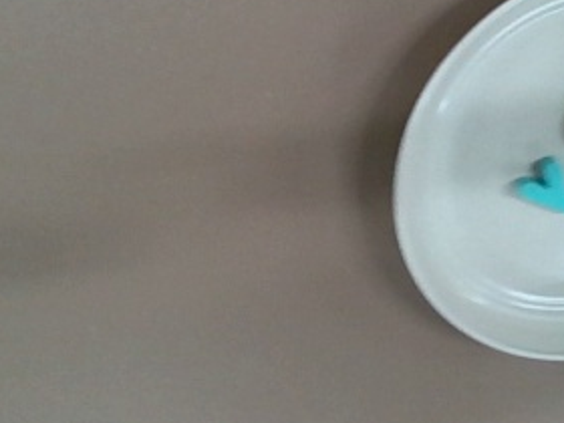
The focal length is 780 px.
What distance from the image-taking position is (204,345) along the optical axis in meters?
0.396

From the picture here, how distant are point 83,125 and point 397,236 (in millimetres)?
149

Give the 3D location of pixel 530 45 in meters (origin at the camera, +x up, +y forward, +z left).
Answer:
(0.072, 0.323, -0.107)

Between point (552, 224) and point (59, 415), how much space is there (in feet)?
0.857

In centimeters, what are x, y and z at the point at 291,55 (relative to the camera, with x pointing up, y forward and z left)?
(6.6, 32.9, -0.4)

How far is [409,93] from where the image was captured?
0.338 m

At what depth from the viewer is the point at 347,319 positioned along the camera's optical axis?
392mm

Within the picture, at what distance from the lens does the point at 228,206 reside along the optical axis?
1.185ft

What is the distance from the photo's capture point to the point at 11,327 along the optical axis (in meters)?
0.387

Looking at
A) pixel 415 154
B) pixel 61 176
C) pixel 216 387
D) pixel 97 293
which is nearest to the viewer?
pixel 415 154

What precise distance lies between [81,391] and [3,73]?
6.39 inches

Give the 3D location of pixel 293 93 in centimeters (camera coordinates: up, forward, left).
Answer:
(5.1, 33.7, -0.5)

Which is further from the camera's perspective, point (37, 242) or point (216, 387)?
point (216, 387)

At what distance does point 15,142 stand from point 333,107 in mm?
134

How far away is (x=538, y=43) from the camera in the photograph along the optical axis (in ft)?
1.059

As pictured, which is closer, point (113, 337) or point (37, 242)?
point (37, 242)

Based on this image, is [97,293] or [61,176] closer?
[61,176]

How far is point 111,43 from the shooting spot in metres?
0.326

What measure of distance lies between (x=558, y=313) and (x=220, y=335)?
16.9cm

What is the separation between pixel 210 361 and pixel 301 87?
0.488 ft

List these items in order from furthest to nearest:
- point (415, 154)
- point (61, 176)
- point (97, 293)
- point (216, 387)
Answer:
point (216, 387)
point (97, 293)
point (61, 176)
point (415, 154)

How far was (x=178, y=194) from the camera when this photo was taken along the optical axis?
35.8 centimetres

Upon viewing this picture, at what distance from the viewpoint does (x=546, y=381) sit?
0.417 metres
